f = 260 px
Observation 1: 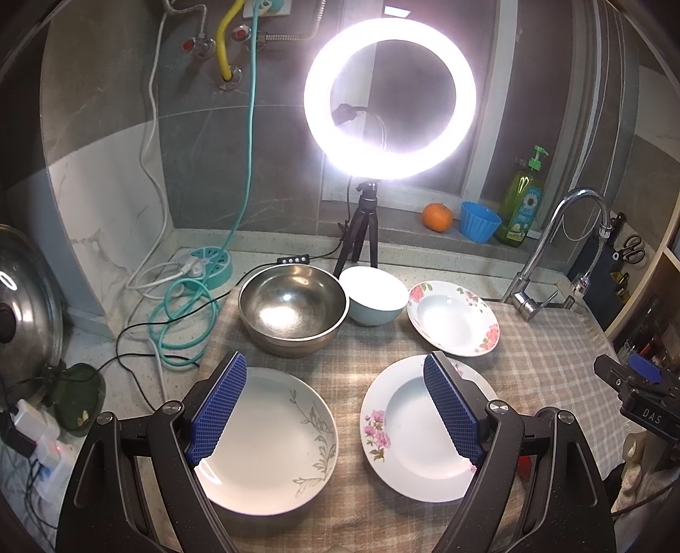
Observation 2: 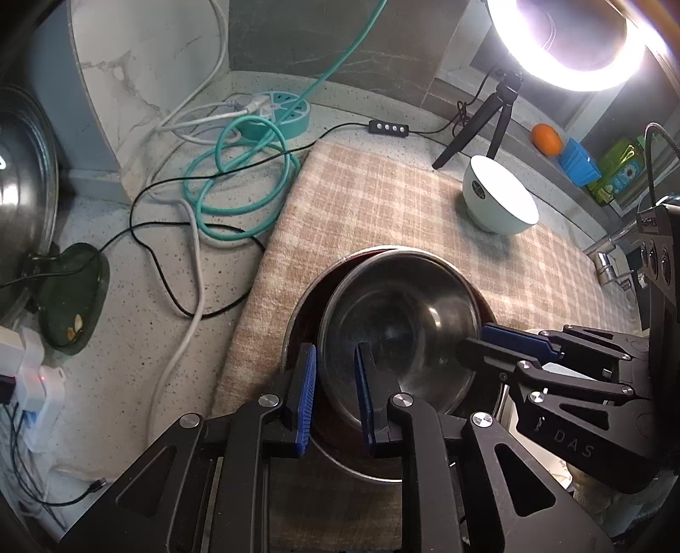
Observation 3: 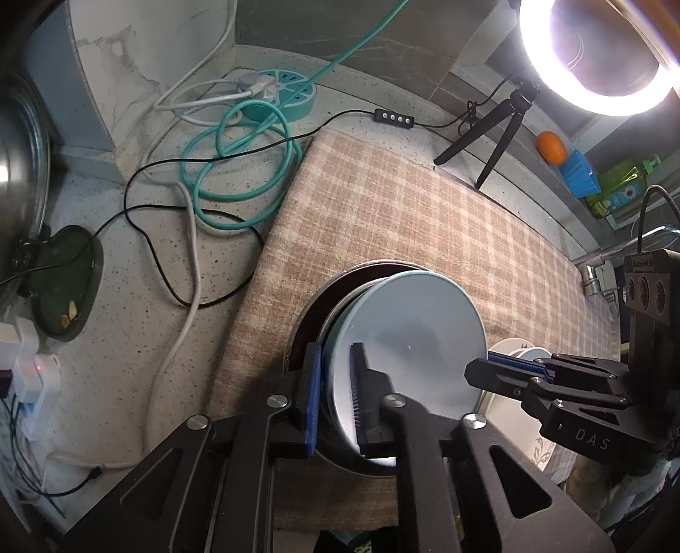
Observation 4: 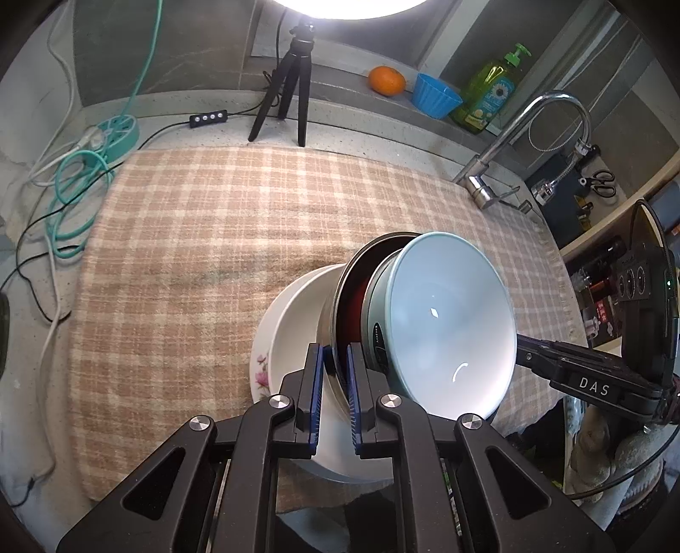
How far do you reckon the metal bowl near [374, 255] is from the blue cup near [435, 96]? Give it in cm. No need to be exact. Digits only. 47
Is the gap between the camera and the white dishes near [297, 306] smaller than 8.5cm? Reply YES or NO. NO.
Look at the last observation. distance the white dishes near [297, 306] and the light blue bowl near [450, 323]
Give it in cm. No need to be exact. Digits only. 11
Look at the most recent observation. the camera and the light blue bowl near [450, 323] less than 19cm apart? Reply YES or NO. YES.
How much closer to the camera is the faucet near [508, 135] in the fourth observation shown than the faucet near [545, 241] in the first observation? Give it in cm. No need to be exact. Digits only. 6
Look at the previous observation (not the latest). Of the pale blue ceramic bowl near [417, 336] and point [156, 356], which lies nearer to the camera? pale blue ceramic bowl near [417, 336]
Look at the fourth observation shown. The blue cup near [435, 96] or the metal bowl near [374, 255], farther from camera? blue cup
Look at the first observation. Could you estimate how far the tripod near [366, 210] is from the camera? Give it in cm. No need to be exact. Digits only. 44
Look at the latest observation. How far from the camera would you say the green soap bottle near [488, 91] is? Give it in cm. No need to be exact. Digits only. 38
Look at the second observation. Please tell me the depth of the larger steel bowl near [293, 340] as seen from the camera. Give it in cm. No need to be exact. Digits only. 14
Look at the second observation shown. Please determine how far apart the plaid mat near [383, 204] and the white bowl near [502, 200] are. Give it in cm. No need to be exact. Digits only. 13
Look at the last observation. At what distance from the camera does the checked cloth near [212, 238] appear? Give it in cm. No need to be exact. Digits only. 24
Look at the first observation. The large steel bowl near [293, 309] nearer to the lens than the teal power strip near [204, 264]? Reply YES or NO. YES.
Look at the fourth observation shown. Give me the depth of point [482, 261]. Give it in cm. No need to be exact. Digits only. 15
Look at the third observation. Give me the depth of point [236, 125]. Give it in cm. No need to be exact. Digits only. 28
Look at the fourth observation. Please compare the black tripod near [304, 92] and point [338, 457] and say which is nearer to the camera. point [338, 457]
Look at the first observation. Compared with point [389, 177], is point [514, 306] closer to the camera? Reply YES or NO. NO.
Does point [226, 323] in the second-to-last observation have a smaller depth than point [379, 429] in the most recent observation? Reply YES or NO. NO.
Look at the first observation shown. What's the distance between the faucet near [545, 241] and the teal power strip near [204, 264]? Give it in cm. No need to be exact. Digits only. 68
